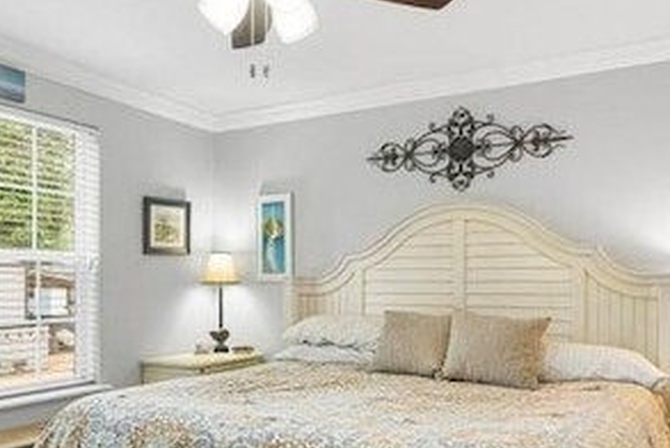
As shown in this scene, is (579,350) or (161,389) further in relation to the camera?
(579,350)

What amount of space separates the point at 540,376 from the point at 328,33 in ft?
6.44

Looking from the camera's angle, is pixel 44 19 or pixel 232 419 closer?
pixel 232 419

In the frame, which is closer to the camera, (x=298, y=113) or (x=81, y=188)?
(x=81, y=188)

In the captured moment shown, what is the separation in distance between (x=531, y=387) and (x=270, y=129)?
2.60 meters

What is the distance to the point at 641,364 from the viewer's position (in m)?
3.32

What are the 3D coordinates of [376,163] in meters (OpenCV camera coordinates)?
(0.24, -0.37, 4.51)

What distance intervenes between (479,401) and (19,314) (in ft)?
7.91

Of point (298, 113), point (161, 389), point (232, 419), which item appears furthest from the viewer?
point (298, 113)

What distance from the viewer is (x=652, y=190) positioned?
12.4 ft

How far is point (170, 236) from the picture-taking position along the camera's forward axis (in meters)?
4.57

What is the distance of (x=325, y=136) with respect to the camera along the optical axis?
4.71 metres

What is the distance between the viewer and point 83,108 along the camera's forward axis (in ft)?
13.0

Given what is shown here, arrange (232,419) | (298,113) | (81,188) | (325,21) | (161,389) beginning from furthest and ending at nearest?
(298,113) > (81,188) > (325,21) > (161,389) > (232,419)

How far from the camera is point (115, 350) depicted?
408 cm

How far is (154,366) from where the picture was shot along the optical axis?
13.7 feet

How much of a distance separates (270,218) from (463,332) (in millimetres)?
1821

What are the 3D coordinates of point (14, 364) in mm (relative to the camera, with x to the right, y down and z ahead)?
(-1730, 758, 3501)

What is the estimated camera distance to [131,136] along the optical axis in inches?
171

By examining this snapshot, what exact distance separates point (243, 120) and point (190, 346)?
65.5 inches

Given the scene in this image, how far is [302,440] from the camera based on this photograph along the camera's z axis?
207 centimetres

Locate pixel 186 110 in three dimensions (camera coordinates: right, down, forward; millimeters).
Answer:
(-1052, -776, 4788)

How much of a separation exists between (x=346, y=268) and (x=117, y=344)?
152 cm
